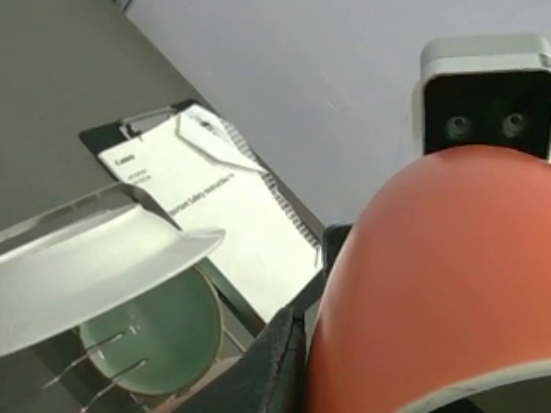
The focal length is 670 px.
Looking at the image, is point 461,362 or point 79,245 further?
point 79,245

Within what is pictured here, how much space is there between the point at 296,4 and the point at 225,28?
0.373 feet

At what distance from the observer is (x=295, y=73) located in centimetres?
90.9

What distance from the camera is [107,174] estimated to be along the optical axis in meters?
0.73

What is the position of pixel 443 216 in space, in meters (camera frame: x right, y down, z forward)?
(0.030, 0.002, 0.119)

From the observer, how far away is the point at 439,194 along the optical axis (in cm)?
12.9

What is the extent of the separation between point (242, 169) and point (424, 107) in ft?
2.07

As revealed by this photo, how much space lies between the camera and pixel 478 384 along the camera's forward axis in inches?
3.14

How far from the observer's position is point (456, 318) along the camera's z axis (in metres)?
0.09

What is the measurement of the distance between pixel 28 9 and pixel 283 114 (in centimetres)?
34.2

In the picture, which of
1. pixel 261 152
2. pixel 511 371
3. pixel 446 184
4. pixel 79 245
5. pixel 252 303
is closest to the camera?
pixel 511 371

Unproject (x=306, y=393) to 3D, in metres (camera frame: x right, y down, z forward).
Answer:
(0.005, 0.031, 0.109)

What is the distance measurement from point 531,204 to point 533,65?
99mm

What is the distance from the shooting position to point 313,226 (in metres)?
0.91

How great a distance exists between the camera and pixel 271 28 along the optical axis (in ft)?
2.96

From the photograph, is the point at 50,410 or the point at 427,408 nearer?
the point at 427,408

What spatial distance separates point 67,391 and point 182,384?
9.5cm

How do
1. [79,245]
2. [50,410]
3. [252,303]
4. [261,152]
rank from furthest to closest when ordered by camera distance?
[261,152]
[252,303]
[50,410]
[79,245]

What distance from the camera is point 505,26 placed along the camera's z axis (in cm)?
76.7

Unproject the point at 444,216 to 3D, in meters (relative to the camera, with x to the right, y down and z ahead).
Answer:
(0.031, 0.002, 0.118)

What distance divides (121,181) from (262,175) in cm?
19.0

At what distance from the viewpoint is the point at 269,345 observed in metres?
0.12

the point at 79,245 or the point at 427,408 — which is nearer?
the point at 427,408
